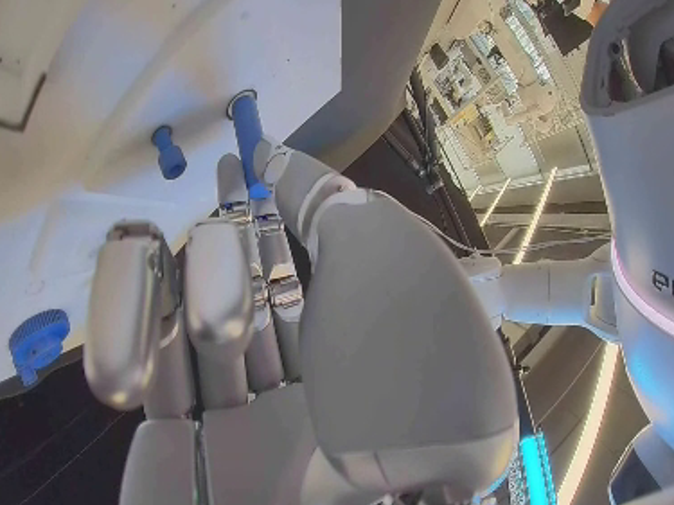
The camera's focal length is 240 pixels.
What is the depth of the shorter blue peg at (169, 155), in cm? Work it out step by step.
Real size ≈ 2.5 cm
Edges: (159, 125), (177, 176)
Size in pixels = √((177 - 159)² + (176 - 125)²) = 54 px
Depth = focal length · real size / size in pixels = 240 · 2.5 / 54 = 11.1 cm
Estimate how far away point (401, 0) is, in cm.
16.9
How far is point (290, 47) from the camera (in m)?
0.136
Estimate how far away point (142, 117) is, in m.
0.092
